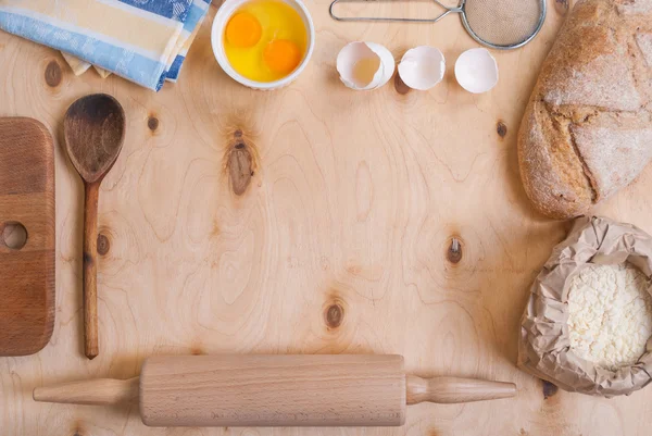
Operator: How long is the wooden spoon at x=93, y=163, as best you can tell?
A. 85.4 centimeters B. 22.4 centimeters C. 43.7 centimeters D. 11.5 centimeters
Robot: B
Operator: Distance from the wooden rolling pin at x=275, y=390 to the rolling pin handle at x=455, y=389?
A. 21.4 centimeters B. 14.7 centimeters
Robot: B
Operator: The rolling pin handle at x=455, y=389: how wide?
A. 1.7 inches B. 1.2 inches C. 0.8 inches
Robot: C
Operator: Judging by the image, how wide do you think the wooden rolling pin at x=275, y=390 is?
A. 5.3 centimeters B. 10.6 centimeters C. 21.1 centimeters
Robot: A
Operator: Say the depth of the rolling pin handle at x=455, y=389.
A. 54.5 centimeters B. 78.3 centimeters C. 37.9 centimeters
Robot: B
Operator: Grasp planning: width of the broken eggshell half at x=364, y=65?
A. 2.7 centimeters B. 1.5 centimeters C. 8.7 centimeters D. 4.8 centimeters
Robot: D
